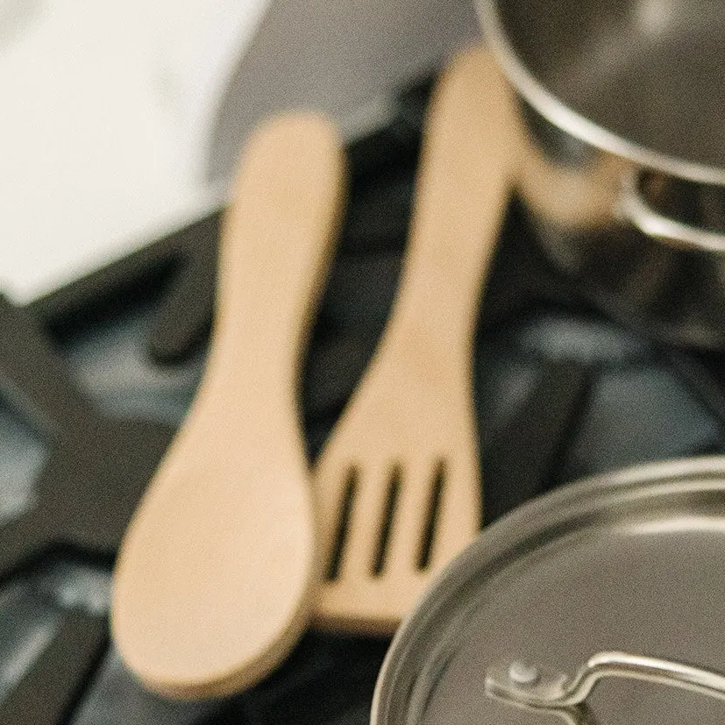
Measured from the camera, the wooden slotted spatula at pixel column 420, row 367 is 73.0 cm away.
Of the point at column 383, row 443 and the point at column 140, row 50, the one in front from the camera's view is the point at column 383, row 443.
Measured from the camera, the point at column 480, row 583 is 63.9 cm away.
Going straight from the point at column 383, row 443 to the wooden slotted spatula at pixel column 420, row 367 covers 2.2 cm.
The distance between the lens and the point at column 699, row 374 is 73.1 cm.
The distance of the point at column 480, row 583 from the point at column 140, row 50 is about 25.5 cm.
